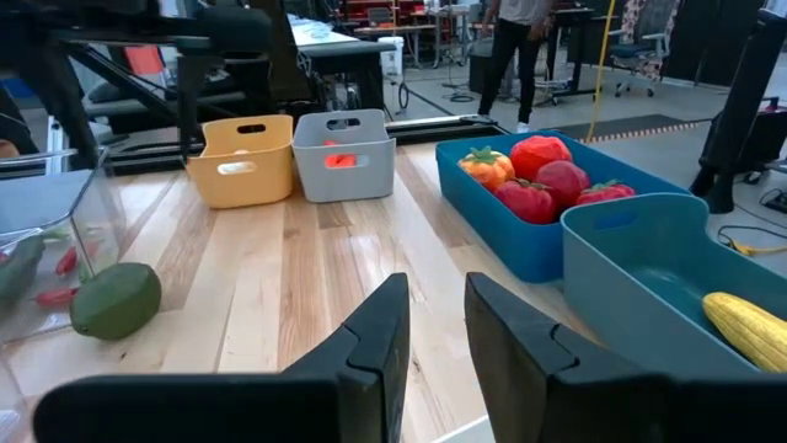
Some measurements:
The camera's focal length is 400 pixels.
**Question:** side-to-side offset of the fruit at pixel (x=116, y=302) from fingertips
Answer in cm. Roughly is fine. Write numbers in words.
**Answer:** Left twenty-four centimetres

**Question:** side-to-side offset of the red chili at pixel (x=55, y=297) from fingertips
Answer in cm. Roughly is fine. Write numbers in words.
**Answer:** Left thirty-one centimetres

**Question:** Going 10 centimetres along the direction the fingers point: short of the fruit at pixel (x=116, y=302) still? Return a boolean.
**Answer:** True

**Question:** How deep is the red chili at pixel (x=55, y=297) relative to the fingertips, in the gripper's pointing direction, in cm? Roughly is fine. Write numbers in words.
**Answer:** Twenty centimetres

